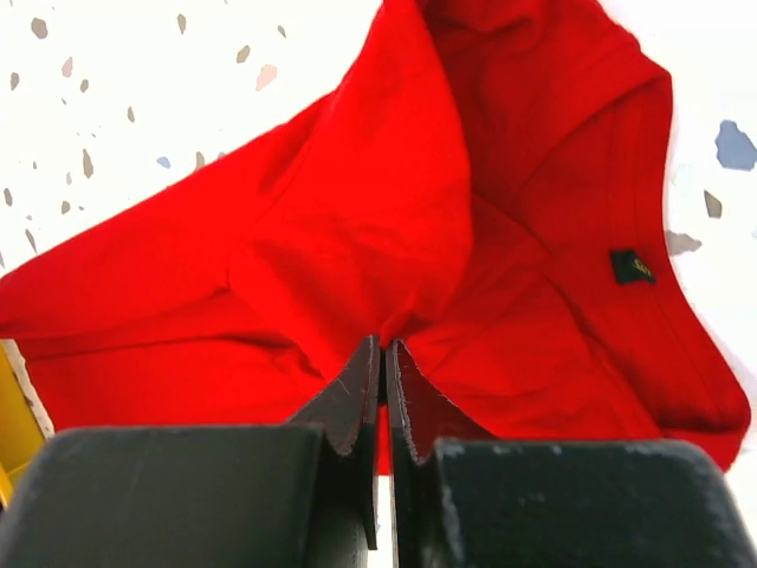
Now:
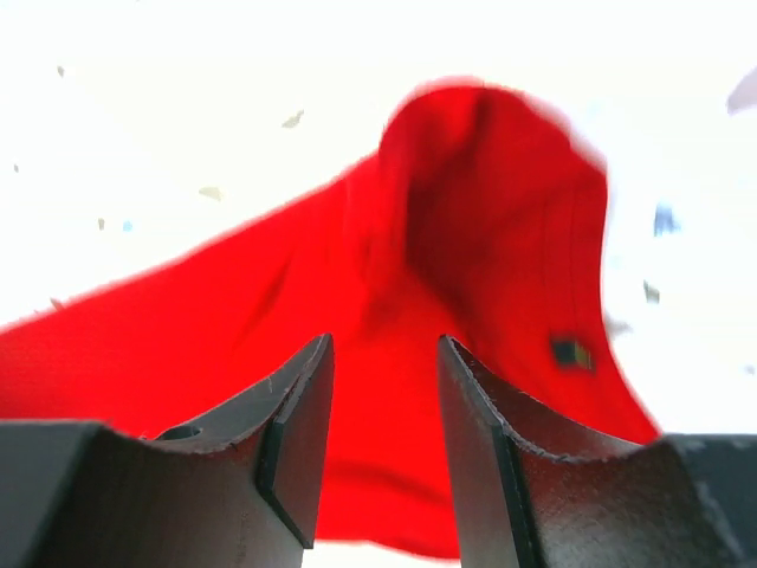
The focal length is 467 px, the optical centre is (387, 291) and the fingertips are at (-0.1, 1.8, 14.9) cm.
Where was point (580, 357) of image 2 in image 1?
[640, 269]
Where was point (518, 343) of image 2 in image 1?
[579, 259]
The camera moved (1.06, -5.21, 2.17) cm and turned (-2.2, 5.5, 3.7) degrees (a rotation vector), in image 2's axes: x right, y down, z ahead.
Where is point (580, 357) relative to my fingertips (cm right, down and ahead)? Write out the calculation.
Same point in image 1: (640, 269)
Lens distortion: small
Without the rotation = (640, 269) rotated by (2.2, -5.5, -3.7) degrees = (583, 238)
Disparity in y = 238 − 357 = -119 px
Pixels from centre = 238 − 291 = -53 px
Depth = (focal length × move down − pixels from centre × move ahead) / disparity = (467 × (-5.21) − (-53) × 2.17) / (-119) = (-2433.07 − (-115.01)) / (-119) = -2318.06 / (-119) = 19.5 cm
Right of the camera = (x − centre x) × depth / focal length = (580 − 387) × 19.5 / 467 = 8.1 cm
Down from the camera = (y − centre y) × depth / focal length = (357 − 291) × 19.5 / 467 = 2.8 cm
Offset = (right, down, depth) − fingertips = (8.1, 2.8, 19.5) − (-0.1, 1.8, 14.9) = (8.2, 1.0, 4.6) cm
Would closing now pinch that exact spot? no
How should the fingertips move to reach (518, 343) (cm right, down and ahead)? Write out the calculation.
Same point in image 1: (579, 259)
Lens distortion: small
Without the rotation = (579, 259) rotated by (2.2, -5.5, -3.7) degrees = (526, 232)
Disparity in y = 232 − 343 = -111 px
Pixels from centre = 232 − 291 = -59 px
Depth = (focal length × move down − pixels from centre × move ahead) / disparity = (467 × (-5.21) − (-59) × 2.17) / (-111) = (-2433.07 − (-128.03)) / (-111) = -2305.04 / (-111) = 20.8 cm
Right of the camera = (x − centre x) × depth / focal length = (518 − 387) × 20.8 / 467 = 5.8 cm
Down from the camera = (y − centre y) × depth / focal length = (343 − 291) × 20.8 / 467 = 2.3 cm
Offset = (right, down, depth) − fingertips = (5.8, 2.3, 20.8) − (-0.1, 1.8, 14.9) = (5.9, 0.5, 5.9) cm
Would closing now pinch that exact spot? no
